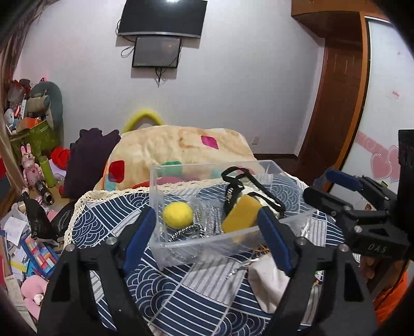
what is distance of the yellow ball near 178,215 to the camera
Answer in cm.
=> 22.9
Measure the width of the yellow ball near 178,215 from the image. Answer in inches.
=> 1.9
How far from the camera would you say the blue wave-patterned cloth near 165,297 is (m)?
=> 0.151
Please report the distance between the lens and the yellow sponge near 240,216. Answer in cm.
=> 21.2
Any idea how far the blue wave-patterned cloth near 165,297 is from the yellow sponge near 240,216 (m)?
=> 0.156
